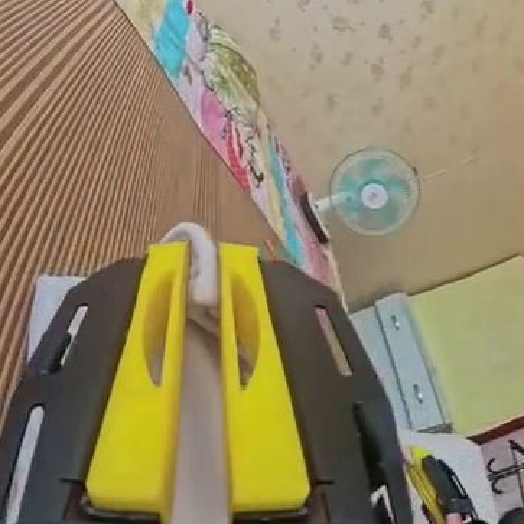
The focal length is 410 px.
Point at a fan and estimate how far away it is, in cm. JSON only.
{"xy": [374, 189], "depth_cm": 154.5}
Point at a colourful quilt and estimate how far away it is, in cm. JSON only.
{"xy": [215, 83], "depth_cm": 115.4}
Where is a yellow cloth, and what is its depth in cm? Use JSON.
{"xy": [500, 348], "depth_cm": 198.6}
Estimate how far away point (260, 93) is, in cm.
157.7
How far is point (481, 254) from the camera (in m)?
2.248
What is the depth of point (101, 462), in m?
0.065
